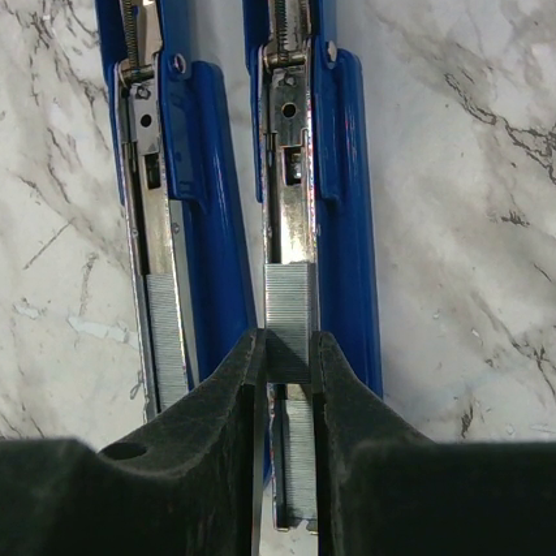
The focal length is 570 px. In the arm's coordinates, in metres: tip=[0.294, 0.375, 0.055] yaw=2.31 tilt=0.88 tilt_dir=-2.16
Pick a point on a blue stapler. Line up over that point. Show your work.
Blue stapler: at (167, 98)
Where the gripper would land: (333, 323)
Offset right in the picture ≈ -0.041 m
Offset up in the picture ≈ 0.070 m
Picture right, in the arm's axes = (cos(yaw), sin(yaw)) = (cos(2.31), sin(2.31)) = (-0.674, 0.739)
Picture up, in the arm's axes = (-sin(yaw), cos(yaw)) = (-0.739, -0.674)
Move = offset right × picture right + offset up × picture up = -0.041 × (-0.674, 0.739) + 0.070 × (-0.739, -0.674) = (-0.024, -0.077) m
Goal = tip + move = (0.294, 0.375) + (-0.024, -0.077) = (0.270, 0.298) m
Distance to move = √((-0.024)² + (-0.077)²) = 0.081 m
Lined up before the move (within 0.02 m)? 0.081 ≥ 0.02, so no
